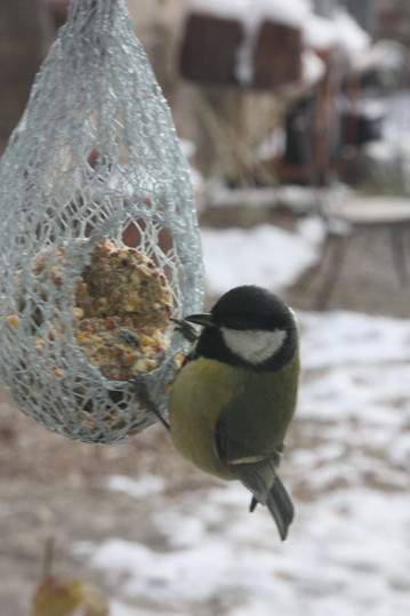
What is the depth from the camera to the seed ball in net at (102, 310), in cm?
115.1
